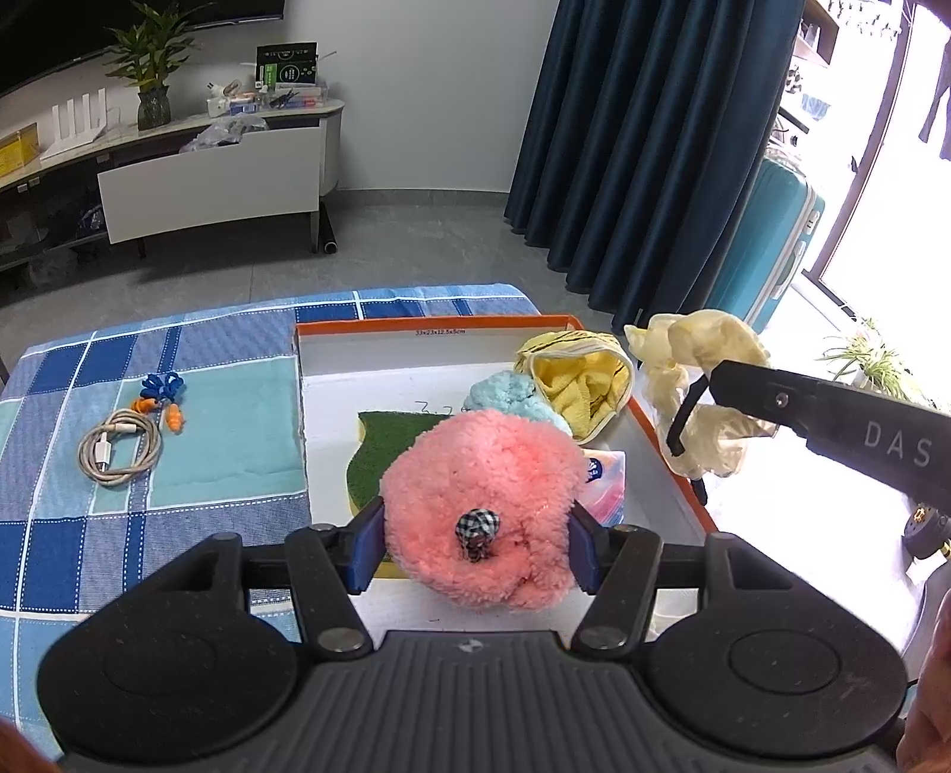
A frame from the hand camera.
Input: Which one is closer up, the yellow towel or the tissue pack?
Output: The tissue pack
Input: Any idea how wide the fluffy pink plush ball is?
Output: Approx. 0.055 m
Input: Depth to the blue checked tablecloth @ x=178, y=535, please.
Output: Approx. 0.192 m
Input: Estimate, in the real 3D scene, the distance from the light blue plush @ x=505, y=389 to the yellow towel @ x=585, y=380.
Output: Approx. 0.055 m
